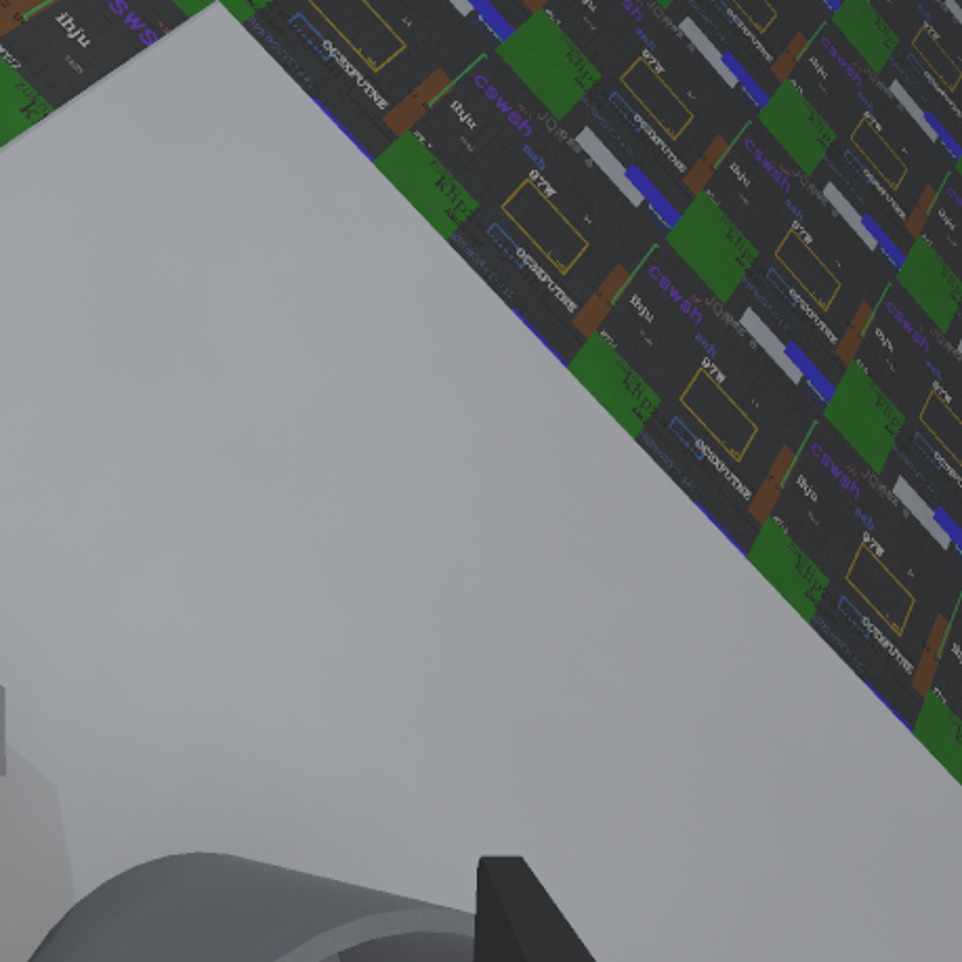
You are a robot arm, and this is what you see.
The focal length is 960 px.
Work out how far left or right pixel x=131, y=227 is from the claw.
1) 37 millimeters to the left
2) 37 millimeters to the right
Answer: 1
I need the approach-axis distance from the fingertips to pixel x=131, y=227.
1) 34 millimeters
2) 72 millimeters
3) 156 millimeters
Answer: 3
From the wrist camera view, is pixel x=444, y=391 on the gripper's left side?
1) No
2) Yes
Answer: 1
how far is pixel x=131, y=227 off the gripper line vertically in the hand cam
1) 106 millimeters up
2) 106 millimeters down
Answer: 1
